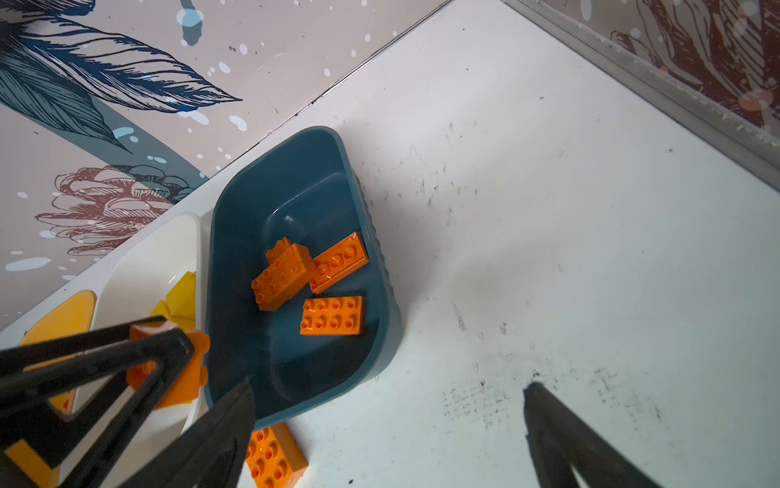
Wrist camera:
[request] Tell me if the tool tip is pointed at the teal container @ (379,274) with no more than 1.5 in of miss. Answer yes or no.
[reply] yes
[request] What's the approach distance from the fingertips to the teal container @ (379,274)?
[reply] 99 mm
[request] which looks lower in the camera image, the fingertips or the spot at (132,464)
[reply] the spot at (132,464)
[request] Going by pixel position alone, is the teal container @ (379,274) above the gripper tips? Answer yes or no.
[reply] yes
